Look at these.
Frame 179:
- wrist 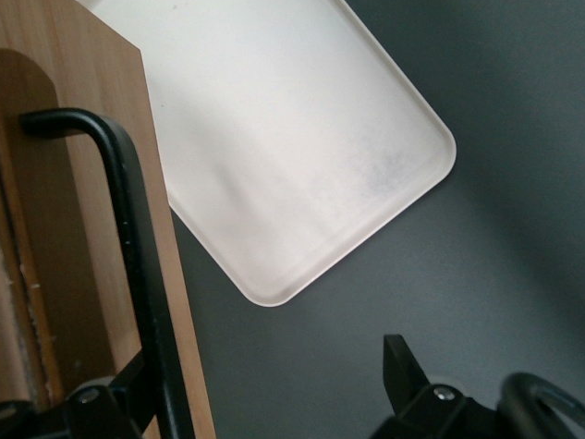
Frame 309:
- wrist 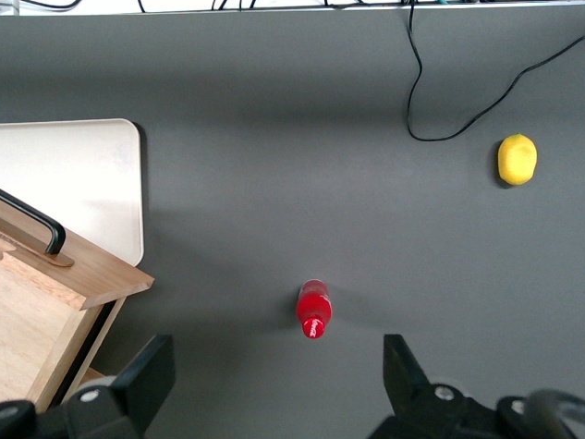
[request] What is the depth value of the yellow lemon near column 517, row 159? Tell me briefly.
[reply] Roughly 56.3 cm from the viewpoint.
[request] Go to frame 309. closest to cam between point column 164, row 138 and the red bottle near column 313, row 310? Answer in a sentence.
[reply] That's the red bottle near column 313, row 310.
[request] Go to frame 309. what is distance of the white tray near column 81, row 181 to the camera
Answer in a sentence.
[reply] The white tray near column 81, row 181 sits about 64.3 cm away.
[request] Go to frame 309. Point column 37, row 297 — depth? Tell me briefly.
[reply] Looks like 43.7 cm.
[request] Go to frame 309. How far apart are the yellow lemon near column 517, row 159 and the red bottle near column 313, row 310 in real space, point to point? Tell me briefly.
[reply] About 40.8 cm, straight-line.
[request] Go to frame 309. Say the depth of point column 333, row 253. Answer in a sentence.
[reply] It's roughly 62.2 cm from the lens.
